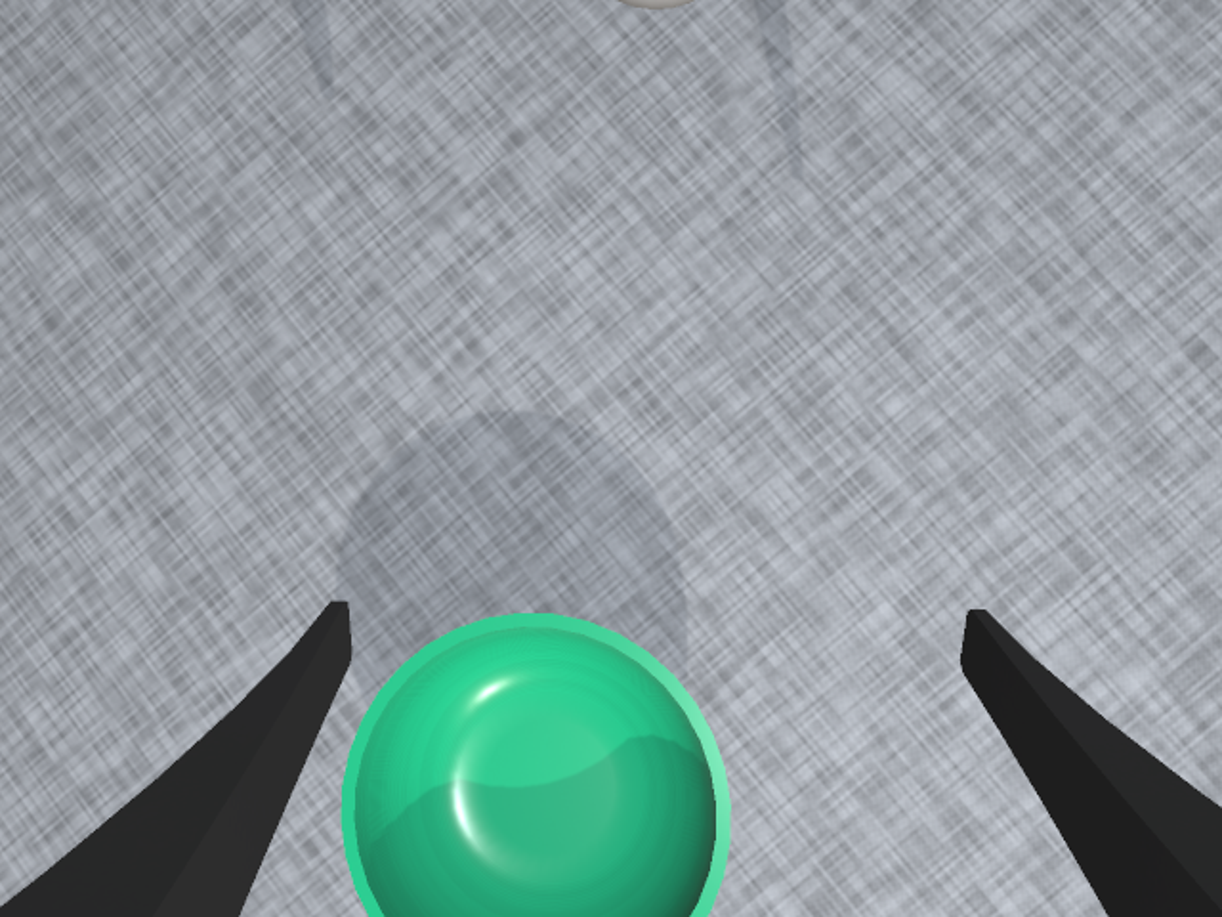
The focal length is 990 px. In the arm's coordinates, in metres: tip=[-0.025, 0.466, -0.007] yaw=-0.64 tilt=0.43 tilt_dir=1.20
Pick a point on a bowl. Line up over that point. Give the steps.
Bowl: at (535, 780)
Where the gripper would land: (674, 605)
Error right in the image ≈ -0.032 m
Error up in the image ≈ -0.041 m
Image right, in the arm's axes = (cos(yaw), sin(yaw)) = (cos(-0.64), sin(-0.64)) = (0.802, -0.597)
Image up, in the arm's axes = (-sin(yaw), cos(yaw)) = (0.597, 0.802)
Move = error right · image right + error up · image up = -0.032 · (0.802, -0.597) + (-0.041) · (0.597, 0.802) = (-0.050, -0.014) m
Goal = tip + move = (-0.025, 0.466) + (-0.050, -0.014) = (-0.075, 0.452) m
Length of the move = √((-0.050)² + (-0.014)²) = 0.052 m
Lined up before moving (within 0.02 m)? 0.052 ≥ 0.02, so no
